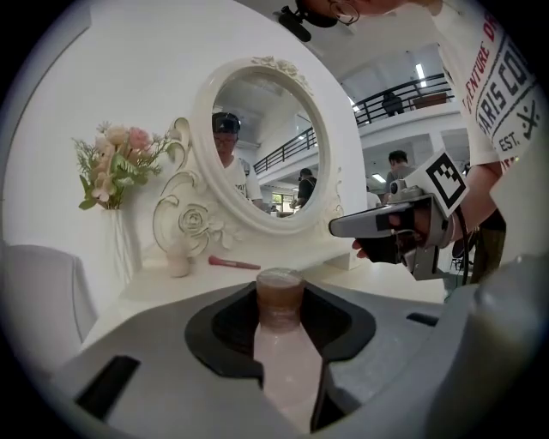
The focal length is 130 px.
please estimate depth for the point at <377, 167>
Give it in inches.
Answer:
~131.4 in
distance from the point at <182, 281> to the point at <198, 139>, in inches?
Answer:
~11.1 in
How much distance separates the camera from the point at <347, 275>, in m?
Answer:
~0.374 m
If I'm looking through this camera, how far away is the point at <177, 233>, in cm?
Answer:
~22.1 cm
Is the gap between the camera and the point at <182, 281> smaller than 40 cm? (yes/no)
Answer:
yes
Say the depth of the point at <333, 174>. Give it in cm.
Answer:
~50.7 cm
